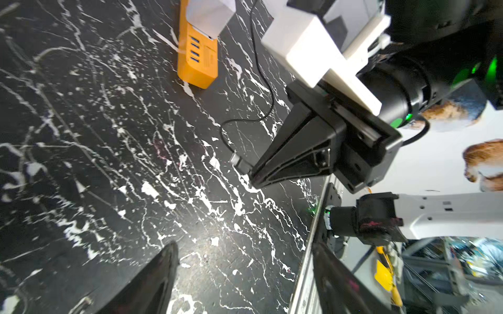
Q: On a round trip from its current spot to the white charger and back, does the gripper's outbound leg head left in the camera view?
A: yes
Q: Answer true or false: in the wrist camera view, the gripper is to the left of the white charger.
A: false
